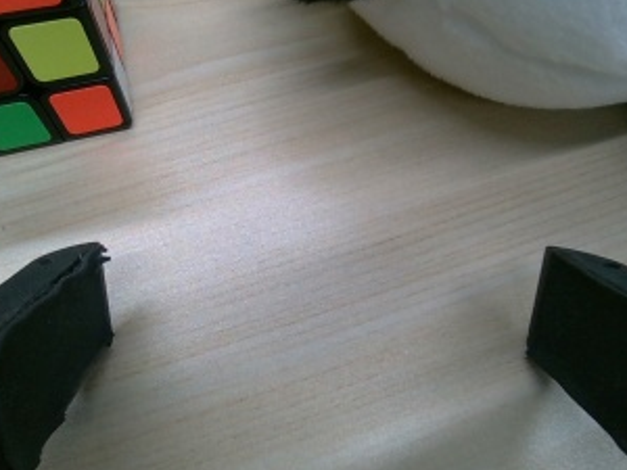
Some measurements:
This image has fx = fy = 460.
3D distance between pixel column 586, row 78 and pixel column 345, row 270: 6.0 centimetres
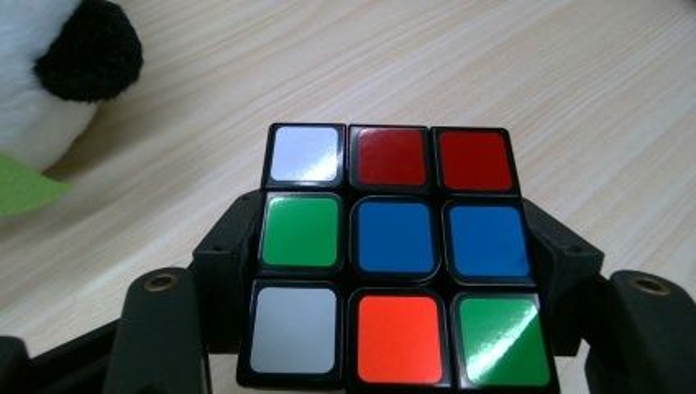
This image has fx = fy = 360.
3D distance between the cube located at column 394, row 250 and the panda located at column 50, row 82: 11.3 centimetres
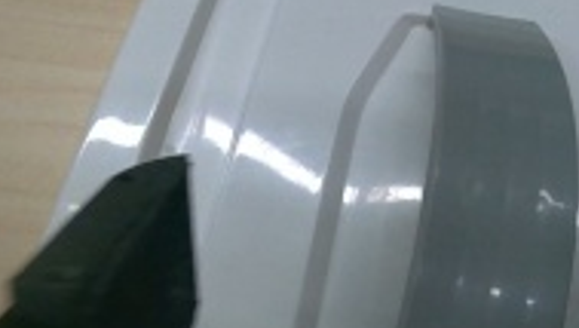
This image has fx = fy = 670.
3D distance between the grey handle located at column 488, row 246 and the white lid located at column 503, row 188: 1.0 centimetres
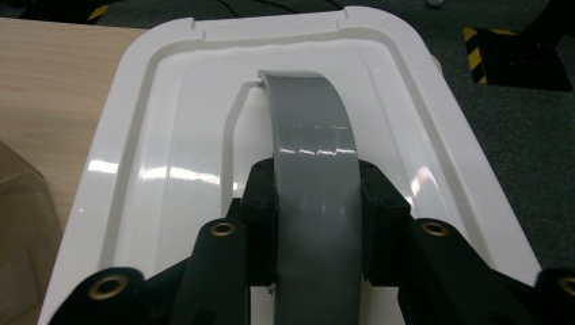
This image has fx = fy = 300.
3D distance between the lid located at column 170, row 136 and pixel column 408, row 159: 15.9 centimetres
